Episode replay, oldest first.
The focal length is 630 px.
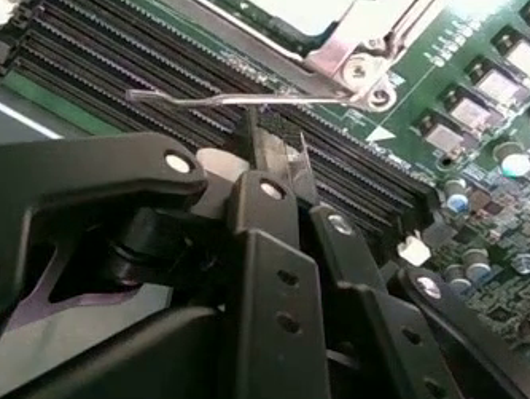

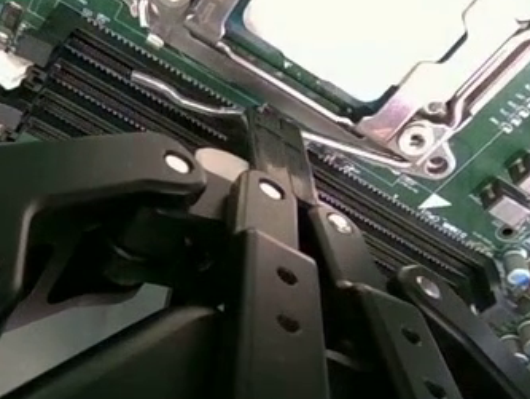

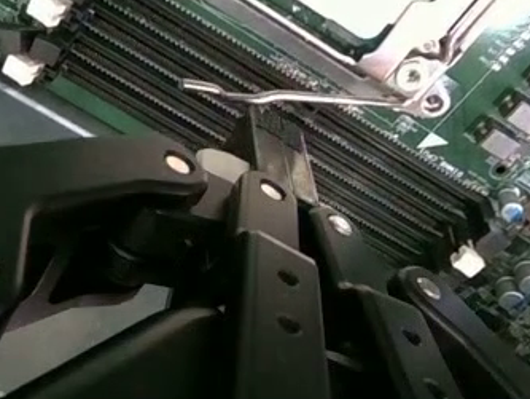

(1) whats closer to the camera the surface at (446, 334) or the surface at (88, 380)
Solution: the surface at (88, 380)
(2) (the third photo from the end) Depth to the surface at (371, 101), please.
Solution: 7.5 inches
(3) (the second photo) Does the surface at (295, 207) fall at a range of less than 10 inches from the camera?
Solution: yes
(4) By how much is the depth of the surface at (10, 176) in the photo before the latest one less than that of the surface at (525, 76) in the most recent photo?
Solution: 3.7 inches
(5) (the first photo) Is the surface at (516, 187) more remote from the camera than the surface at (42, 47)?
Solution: yes
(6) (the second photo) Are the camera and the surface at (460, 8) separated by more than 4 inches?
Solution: yes
